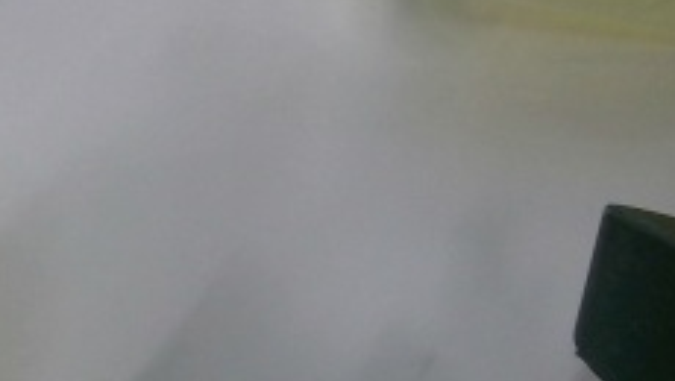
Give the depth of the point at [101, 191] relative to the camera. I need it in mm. It's roughly 145 mm from the lens.
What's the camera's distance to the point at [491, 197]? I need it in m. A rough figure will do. Estimated at 0.14 m.
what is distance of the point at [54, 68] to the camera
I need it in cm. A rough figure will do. Approximately 17 cm.
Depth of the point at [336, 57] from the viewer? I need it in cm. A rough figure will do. The point at [336, 57] sits about 16 cm away.
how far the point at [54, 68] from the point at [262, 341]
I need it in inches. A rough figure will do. Straight line: 4 in.
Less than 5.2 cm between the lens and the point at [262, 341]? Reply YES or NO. NO
